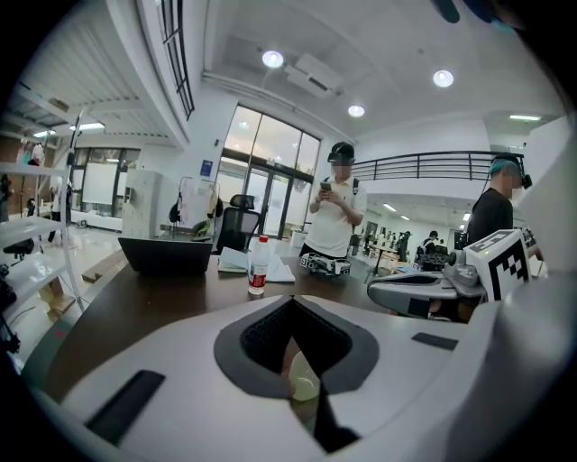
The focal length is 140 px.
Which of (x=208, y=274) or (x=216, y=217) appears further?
(x=216, y=217)

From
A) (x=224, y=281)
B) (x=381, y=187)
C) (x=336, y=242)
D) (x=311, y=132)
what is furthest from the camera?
(x=311, y=132)

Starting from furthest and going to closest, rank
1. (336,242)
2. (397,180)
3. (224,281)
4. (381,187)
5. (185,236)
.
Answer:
(381,187) → (397,180) → (185,236) → (336,242) → (224,281)

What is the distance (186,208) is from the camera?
288.3 cm

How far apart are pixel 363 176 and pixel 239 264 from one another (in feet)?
17.614

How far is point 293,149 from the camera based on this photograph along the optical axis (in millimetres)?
4553

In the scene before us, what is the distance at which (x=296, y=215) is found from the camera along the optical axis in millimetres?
5007

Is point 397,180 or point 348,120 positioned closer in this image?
point 397,180

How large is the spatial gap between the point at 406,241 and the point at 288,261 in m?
2.310

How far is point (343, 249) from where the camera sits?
39.46 inches

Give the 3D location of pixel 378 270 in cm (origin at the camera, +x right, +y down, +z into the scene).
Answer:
(259.6, 124.8, 353.5)

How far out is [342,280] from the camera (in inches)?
29.49

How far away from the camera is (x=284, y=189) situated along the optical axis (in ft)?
15.497

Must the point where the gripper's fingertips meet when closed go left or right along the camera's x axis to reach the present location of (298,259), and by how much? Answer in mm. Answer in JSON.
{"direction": "right", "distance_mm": 54}

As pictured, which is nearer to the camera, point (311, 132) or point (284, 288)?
point (284, 288)

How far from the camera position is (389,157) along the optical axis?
143.65 inches

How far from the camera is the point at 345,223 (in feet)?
3.238

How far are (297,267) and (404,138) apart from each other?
17.397 feet

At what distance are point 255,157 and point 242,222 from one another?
11.135 feet

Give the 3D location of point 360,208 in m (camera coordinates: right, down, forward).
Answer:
(0.530, -0.147, 0.964)

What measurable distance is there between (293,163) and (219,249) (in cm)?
419.4

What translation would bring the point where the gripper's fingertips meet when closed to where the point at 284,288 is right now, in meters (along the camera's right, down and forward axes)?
(-0.034, 0.208, 0.451)

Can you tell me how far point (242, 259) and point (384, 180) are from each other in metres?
4.929

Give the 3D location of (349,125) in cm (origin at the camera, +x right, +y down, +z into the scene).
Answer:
(232.8, -405.0, 439.6)

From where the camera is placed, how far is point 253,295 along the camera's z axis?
0.466 meters

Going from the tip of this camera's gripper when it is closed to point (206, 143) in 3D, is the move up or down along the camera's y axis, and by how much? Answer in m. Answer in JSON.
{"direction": "up", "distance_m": 2.366}

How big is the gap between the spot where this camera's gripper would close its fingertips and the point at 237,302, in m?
0.401
